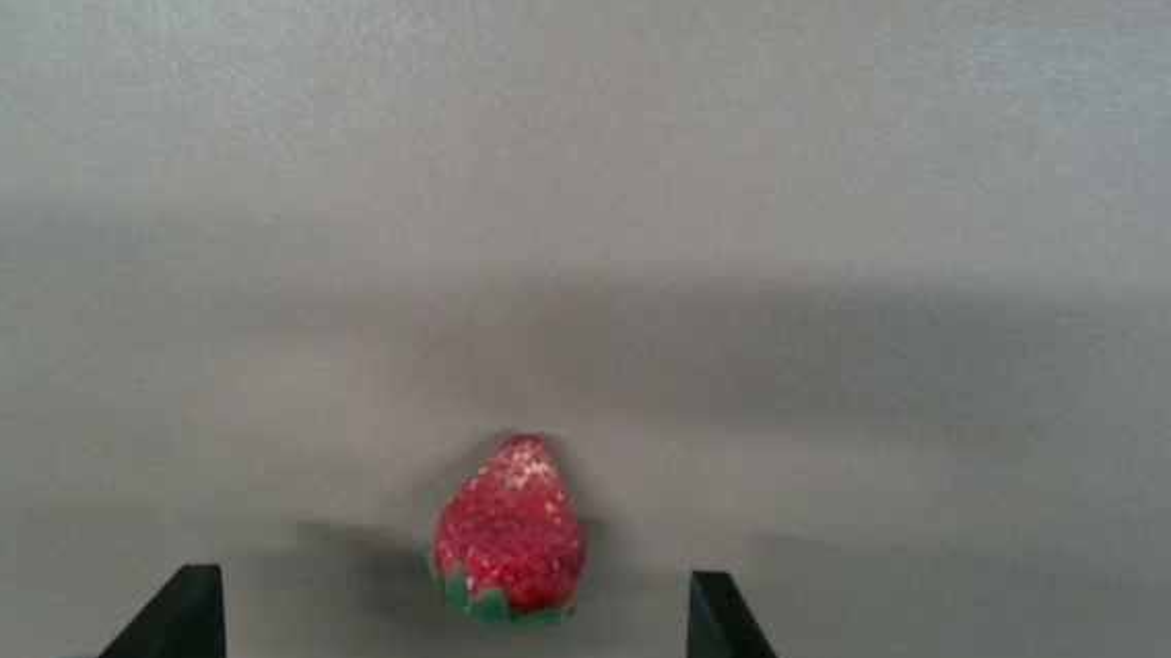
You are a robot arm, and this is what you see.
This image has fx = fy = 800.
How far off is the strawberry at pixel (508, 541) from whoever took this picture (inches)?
roughly 6.0in
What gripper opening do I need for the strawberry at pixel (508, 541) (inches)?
roughly 1.2in
